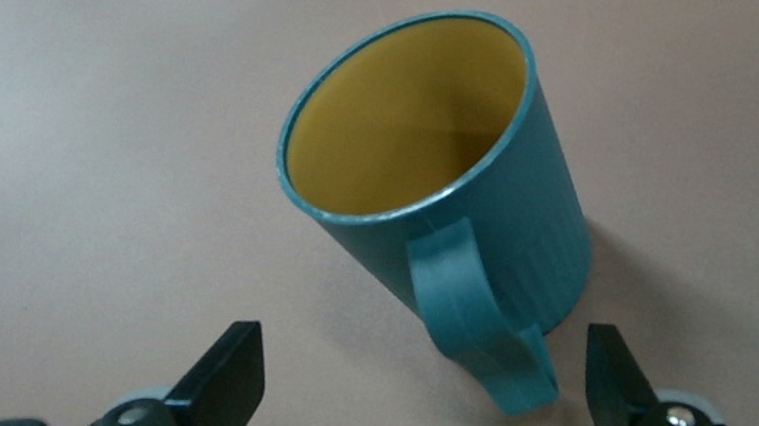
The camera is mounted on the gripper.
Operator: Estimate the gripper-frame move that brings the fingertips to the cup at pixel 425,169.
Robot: 0.004 metres to the left, then 0.047 metres up, then 0.067 metres forward
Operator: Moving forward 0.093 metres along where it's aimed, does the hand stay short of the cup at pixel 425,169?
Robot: No
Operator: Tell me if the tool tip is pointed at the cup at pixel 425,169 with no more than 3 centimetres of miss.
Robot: No
